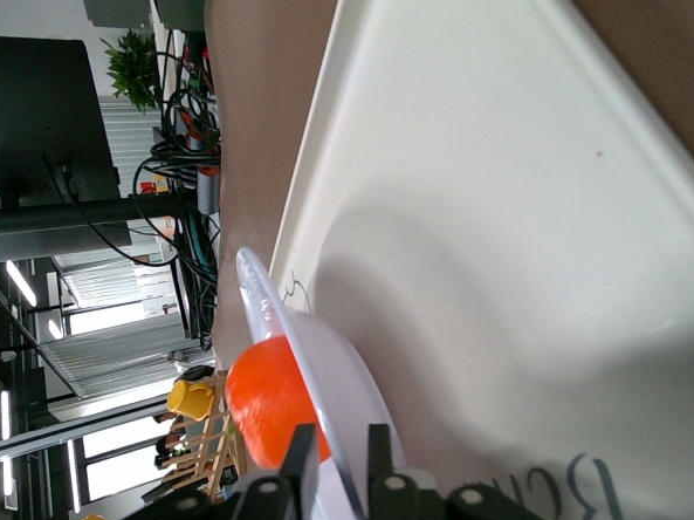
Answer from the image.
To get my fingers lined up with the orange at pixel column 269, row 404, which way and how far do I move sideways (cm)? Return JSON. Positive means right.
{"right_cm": -4}

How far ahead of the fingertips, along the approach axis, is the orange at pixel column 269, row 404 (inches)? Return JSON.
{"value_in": 2}

